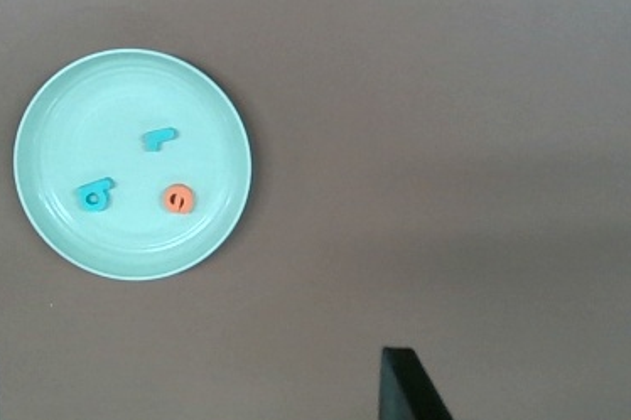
Q1. Would a 800 mm advance of the TCP along its approach vector fall short of the blue plate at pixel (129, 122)?
A1. nope

Q2. Follow the gripper's pointing line: does it get within 40 mm of the blue plate?
A2. nope

